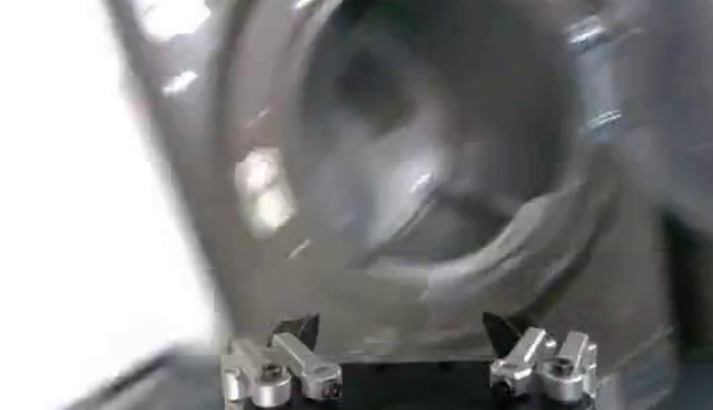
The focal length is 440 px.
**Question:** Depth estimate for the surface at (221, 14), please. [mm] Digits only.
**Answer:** 454

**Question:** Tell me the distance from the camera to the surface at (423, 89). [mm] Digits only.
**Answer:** 582

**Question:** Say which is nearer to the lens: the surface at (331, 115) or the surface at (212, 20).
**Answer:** surface at (212, 20)

